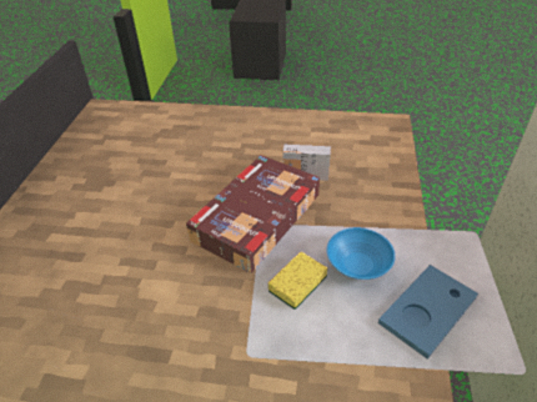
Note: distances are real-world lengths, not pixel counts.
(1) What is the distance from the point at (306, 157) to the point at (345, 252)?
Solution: 22 centimeters
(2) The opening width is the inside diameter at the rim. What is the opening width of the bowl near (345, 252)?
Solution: 11 centimeters
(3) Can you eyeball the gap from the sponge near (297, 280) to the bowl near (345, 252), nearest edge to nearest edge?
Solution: 1 centimeter
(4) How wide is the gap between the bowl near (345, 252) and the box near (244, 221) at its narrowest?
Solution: 9 centimeters
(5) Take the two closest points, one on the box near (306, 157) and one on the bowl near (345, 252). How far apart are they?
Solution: 17 centimeters
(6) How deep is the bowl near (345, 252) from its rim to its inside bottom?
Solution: 3 centimeters
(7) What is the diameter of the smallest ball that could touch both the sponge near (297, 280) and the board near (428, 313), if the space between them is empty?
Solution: 11 centimeters
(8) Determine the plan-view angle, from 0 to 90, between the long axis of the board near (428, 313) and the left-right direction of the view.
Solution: 45°
